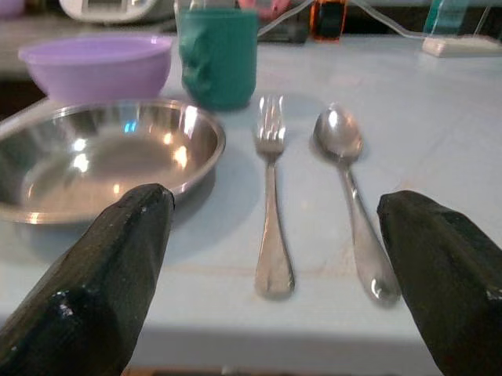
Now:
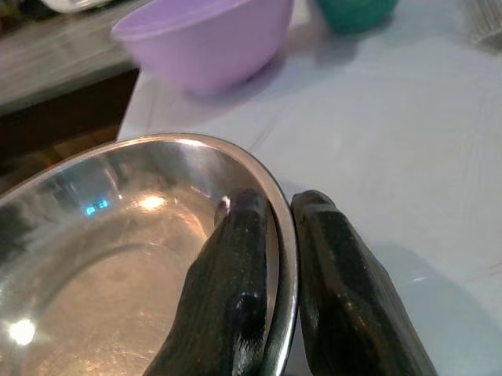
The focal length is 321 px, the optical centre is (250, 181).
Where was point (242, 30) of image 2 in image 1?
[101, 75]
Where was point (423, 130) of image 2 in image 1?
[165, 169]
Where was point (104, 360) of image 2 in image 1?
out of view
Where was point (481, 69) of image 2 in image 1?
[230, 147]
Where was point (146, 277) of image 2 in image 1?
out of view
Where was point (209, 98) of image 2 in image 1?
hidden
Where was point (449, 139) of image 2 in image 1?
[168, 178]
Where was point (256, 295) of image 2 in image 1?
on the gripper
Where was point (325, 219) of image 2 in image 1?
on the gripper
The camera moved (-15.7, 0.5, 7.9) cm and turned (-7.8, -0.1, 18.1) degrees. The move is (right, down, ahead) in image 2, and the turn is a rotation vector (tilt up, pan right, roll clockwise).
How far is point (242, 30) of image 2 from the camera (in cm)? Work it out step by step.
Match in image 1: (101, 75)
Lens distortion: small
Corrected for the turn = (101, 75) rotated by (7.8, 0.1, -18.1) degrees = (61, 80)
Parallax in x = 61 − 242 = -181 px
Pixels from centre = 61 − 250 = -189 px
Depth = (focal length × move right − pixels from centre × move ahead) / parallax = (321 × (-15.7) − (-189) × 7.9) / (-181) = (-5039.7 − (-1493.1)) / (-181) = -3546.6 / (-181) = 19.6 cm
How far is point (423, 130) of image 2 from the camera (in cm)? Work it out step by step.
Match in image 1: (165, 169)
Lens distortion: small
Corrected for the turn = (165, 169) rotated by (7.8, 0.1, -18.1) degrees = (158, 153)
Parallax in x = 158 − 423 = -265 px
Pixels from centre = 158 − 250 = -92 px
Depth = (focal length × move right − pixels from centre × move ahead) / parallax = (321 × (-15.7) − (-92) × 7.9) / (-265) = (-5039.7 − (-726.8)) / (-265) = -4312.9 / (-265) = 16.3 cm
